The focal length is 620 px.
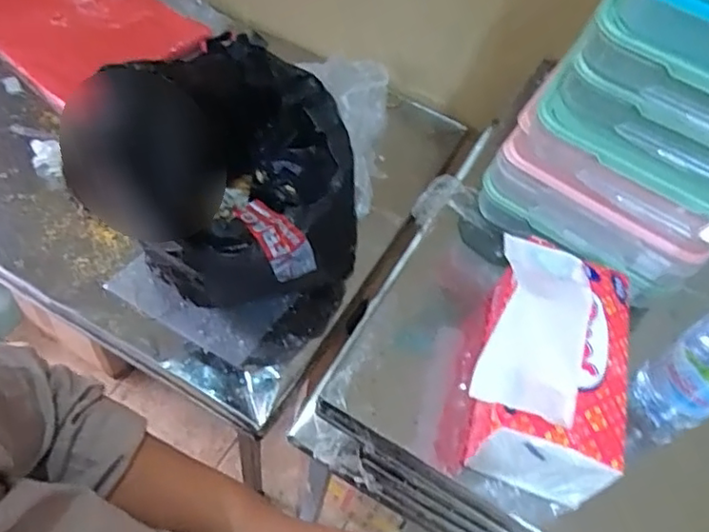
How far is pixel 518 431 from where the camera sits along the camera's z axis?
0.446 m

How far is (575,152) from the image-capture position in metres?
0.532

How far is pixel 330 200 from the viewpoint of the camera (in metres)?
0.644

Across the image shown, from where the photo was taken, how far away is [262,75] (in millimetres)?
757

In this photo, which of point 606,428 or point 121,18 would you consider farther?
point 121,18

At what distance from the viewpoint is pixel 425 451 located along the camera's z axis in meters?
0.515

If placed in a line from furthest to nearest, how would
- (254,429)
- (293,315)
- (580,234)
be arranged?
(293,315) > (254,429) > (580,234)

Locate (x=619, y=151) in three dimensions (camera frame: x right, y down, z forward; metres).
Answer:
(0.219, -0.095, 0.519)

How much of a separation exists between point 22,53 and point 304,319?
62.5cm

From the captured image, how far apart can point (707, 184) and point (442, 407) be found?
0.285 meters

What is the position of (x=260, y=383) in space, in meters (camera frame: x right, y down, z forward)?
(-0.109, 0.135, 0.717)

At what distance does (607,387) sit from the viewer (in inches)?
18.67

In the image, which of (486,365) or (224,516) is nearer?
(224,516)

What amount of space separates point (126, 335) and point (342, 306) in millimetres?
269

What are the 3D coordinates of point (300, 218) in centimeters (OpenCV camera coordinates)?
(-5.6, -4.9, 64.2)

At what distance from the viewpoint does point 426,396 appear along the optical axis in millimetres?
535

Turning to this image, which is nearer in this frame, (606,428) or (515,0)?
(606,428)

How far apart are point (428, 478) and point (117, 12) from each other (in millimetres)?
885

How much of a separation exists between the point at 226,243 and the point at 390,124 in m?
0.492

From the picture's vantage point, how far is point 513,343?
1.511 ft

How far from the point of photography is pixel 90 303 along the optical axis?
0.764 m

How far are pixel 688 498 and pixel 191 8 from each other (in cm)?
112.9

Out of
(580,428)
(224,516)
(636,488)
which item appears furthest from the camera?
(636,488)
